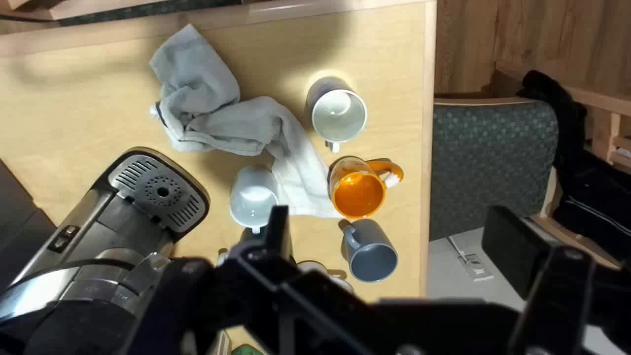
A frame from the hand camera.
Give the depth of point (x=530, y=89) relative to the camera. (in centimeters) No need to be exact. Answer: 113 centimeters
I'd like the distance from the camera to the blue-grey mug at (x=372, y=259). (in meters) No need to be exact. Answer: 0.70 meters
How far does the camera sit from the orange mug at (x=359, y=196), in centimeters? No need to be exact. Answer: 62 centimeters
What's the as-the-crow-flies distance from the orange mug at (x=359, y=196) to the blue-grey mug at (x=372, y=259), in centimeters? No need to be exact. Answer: 16 centimeters
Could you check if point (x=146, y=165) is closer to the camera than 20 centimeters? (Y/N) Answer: N
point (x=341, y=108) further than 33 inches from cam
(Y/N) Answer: N
